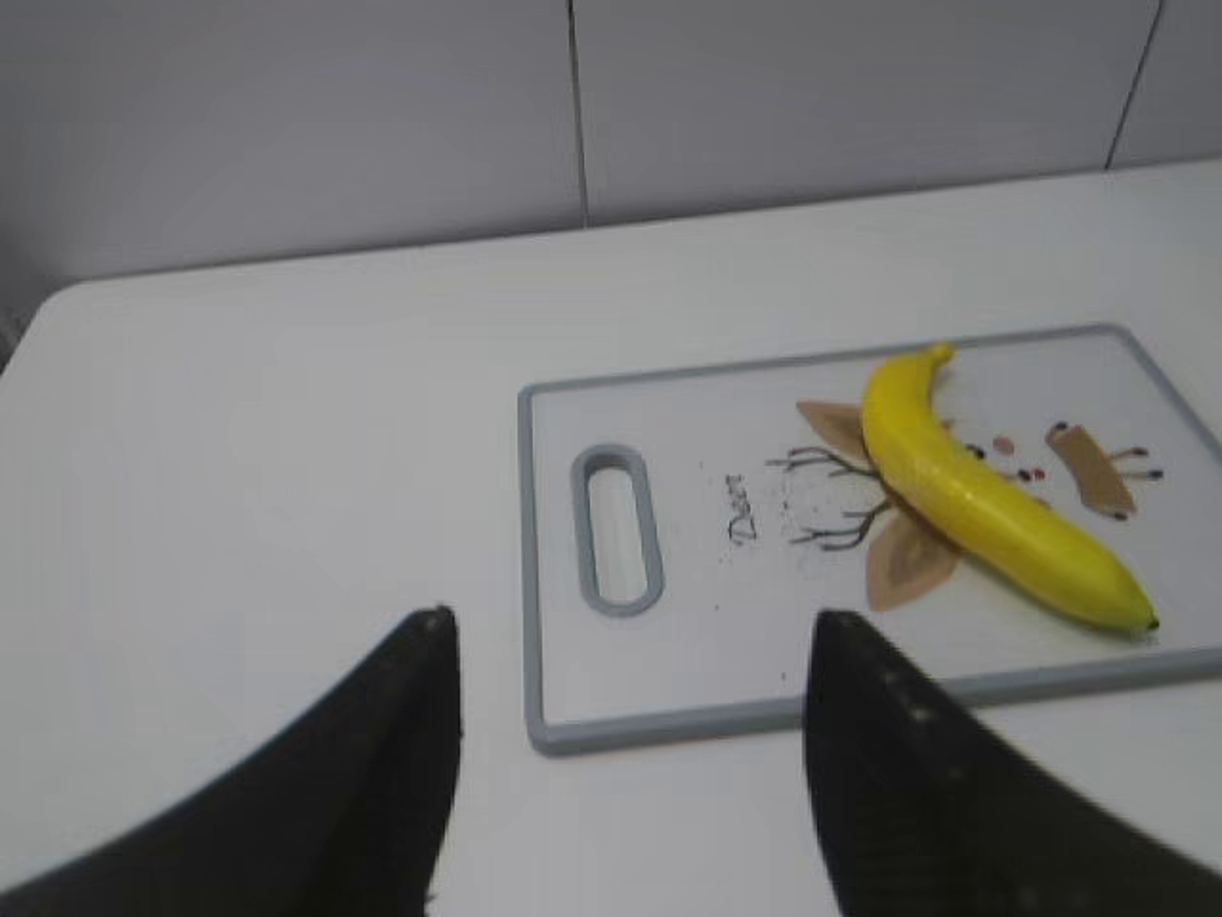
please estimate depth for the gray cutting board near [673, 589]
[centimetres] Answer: 44.7 centimetres
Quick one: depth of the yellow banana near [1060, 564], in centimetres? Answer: 41.1 centimetres
